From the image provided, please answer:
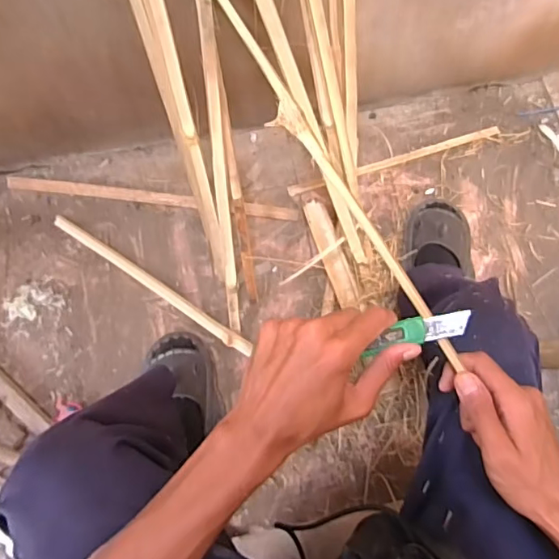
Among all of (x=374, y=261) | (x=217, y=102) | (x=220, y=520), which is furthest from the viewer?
(x=374, y=261)

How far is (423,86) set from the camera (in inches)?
43.54

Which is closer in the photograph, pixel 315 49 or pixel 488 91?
pixel 315 49

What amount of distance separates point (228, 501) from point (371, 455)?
0.59 m

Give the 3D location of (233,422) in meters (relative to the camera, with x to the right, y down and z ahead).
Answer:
(-0.031, 0.106, 0.414)

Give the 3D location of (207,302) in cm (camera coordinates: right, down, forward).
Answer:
(-13.0, 4.1, 105.3)

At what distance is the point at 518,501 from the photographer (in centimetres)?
39.9

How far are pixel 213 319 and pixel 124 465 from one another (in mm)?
566

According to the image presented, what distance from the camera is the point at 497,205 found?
104.2cm

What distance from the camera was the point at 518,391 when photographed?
408 mm

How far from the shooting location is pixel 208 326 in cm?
102.9

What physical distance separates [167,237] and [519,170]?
0.76m

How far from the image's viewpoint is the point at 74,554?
44.6 cm

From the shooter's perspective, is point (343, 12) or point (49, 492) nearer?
point (49, 492)

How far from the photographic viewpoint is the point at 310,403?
391 mm

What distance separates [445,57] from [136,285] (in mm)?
775

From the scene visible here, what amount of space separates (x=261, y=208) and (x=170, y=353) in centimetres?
34.0

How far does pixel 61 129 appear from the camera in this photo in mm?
1087

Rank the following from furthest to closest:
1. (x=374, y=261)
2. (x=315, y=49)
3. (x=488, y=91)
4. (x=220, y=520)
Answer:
(x=488, y=91)
(x=374, y=261)
(x=315, y=49)
(x=220, y=520)

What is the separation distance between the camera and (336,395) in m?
0.40

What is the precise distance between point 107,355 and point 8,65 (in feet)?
1.72

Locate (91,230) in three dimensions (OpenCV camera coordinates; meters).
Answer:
(-0.370, -0.104, 1.124)

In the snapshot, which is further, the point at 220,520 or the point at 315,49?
the point at 315,49
